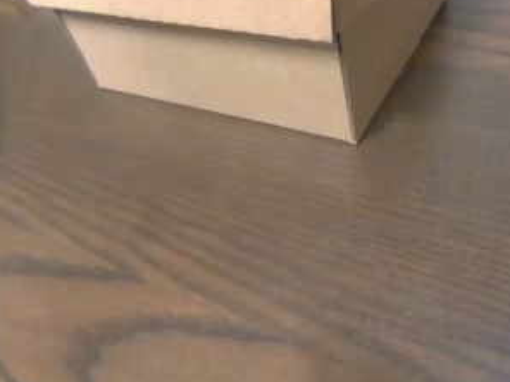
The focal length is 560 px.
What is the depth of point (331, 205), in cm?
27.0
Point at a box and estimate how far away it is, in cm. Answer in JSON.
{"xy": [254, 19], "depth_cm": 24.6}
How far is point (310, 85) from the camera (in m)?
0.273
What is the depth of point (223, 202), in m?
0.292
